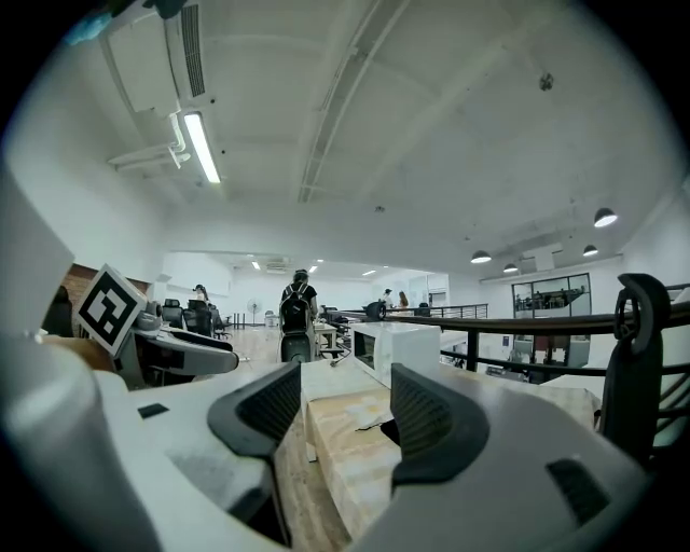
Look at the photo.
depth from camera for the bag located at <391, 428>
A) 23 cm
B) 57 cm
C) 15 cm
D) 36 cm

D

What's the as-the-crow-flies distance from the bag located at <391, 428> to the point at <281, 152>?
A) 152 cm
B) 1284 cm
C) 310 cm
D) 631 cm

C

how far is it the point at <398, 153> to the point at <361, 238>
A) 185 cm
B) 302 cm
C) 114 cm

A

